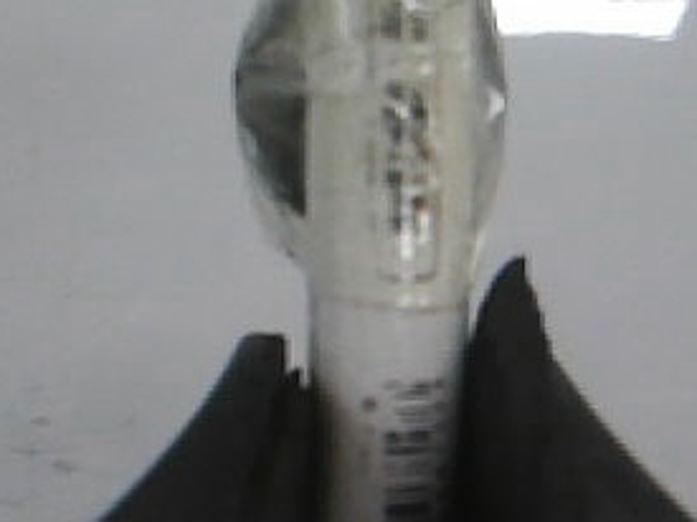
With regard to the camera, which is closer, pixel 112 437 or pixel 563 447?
pixel 563 447

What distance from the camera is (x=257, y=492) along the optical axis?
0.093m

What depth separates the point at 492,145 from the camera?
4.69 inches

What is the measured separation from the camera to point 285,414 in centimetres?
10.9

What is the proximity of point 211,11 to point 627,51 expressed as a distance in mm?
104

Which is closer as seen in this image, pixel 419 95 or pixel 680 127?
pixel 419 95

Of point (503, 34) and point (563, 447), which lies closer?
point (563, 447)

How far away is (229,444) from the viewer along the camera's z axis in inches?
3.97

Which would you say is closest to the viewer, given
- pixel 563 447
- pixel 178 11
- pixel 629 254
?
pixel 563 447

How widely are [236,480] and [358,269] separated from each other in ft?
0.083

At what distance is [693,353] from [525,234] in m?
0.054

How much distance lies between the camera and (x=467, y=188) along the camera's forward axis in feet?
0.376

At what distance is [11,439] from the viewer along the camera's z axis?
29.8cm

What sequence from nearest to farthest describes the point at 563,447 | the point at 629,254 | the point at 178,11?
the point at 563,447
the point at 178,11
the point at 629,254

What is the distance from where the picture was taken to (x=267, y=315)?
0.991ft

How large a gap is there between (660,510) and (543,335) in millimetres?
27

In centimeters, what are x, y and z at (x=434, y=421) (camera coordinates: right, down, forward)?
(0.8, 1.4, 11.2)

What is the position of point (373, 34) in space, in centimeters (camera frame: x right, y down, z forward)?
(0.2, -2.0, 11.0)

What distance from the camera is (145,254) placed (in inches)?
11.67

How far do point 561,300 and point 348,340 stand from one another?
0.680 feet

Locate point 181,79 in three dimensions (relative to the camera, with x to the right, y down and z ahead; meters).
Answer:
(-0.039, -0.043, 0.292)

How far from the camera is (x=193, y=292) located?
0.299 meters
